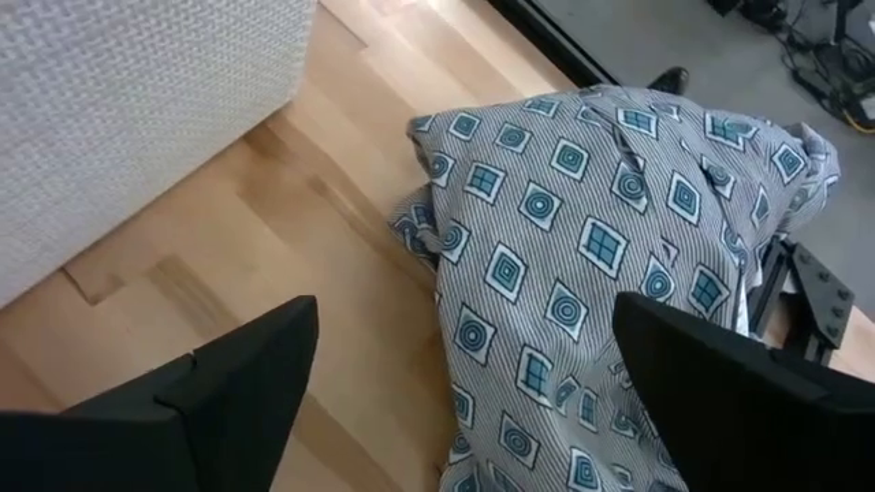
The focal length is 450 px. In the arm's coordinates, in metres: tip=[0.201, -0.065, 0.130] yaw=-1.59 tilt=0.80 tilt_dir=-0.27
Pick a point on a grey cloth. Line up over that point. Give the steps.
Grey cloth: at (609, 190)
Where the gripper would land: (386, 385)
Error right in the picture ~ 0.070 m
Error up in the picture ~ 0.066 m
Picture right, in the arm's axes = (cos(yaw), sin(yaw)) = (cos(-1.59), sin(-1.59)) = (-0.019, -1.000)
Picture up, in the arm's axes = (-sin(yaw), cos(yaw)) = (1.000, -0.019)
Move = error right * picture right + error up * picture up = 0.070 * (-0.019, -1.000) + 0.066 * (1.000, -0.019) = (0.065, -0.071) m
Goal = tip + move = (0.201, -0.065) + (0.065, -0.071) = (0.266, -0.136) m
Distance to move = sqrt(0.065**2 + (-0.071)**2) = 0.096 m
Lined up to begin with (within 0.02 m)? 0.096 >= 0.02, so no
